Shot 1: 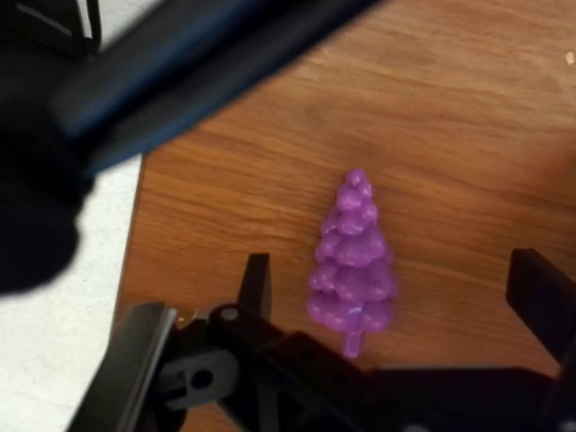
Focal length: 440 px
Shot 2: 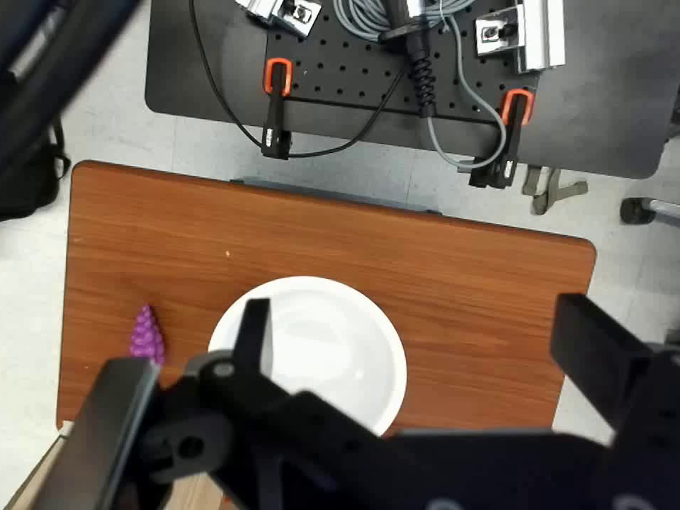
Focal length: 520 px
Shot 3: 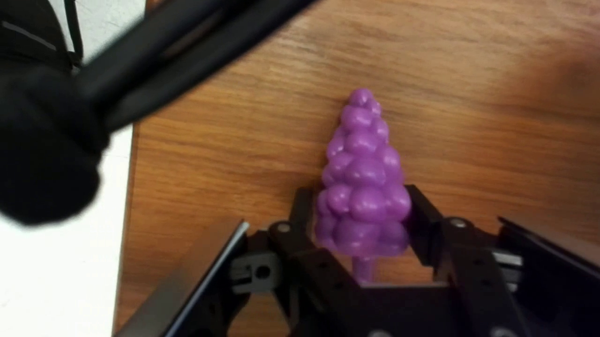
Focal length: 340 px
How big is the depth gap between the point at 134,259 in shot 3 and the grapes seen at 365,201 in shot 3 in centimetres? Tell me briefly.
Looks like 3.4 cm.

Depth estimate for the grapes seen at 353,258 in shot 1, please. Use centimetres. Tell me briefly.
That's 17.9 cm.

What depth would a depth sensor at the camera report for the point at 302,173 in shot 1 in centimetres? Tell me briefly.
I'd estimate 21.5 cm.

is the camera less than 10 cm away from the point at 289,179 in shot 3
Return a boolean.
False

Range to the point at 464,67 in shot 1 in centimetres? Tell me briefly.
About 20.1 cm from the camera.

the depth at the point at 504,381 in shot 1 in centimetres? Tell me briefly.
Depth: 8.9 cm.

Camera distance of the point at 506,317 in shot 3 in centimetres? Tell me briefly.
Somewhere near 7.3 cm.

